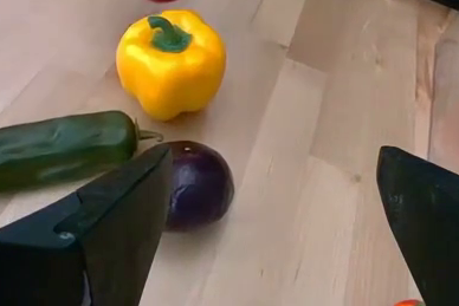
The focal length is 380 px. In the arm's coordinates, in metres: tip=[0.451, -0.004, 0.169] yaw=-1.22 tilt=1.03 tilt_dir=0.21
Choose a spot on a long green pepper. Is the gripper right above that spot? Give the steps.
Long green pepper: pixel (31, 150)
Going straight down, the gripper lands at: (198, 295)
Error right in the picture: about -0.116 m
Error up in the picture: about 0.072 m
Picture right, in the arm's axes = (cos(yaw), sin(yaw)) = (cos(-1.22), sin(-1.22)) = (0.344, -0.939)
Picture up, in the arm's axes = (-sin(yaw), cos(yaw)) = (0.939, 0.344)
Move = error right * picture right + error up * picture up = -0.116 * (0.344, -0.939) + 0.072 * (0.939, 0.344) = (0.028, 0.134) m
Target = tip + move = (0.451, -0.004) + (0.028, 0.134) = (0.479, 0.130) m
Distance to move = sqrt(0.028^2 + 0.134^2) = 0.137 m
Lined up (within 0.02 m)? 0.137 >= 0.02, so no
